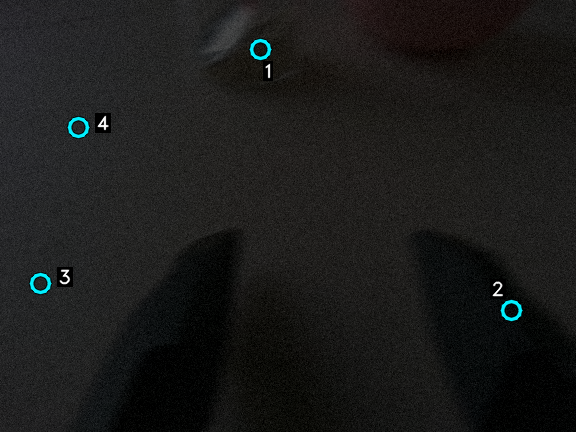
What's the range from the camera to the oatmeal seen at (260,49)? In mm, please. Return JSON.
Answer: {"result_mm": 184}
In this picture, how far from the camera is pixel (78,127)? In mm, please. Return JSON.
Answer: {"result_mm": 158}
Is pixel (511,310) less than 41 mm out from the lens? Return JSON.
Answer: {"result": false}
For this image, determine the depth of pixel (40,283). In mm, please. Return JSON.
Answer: {"result_mm": 106}
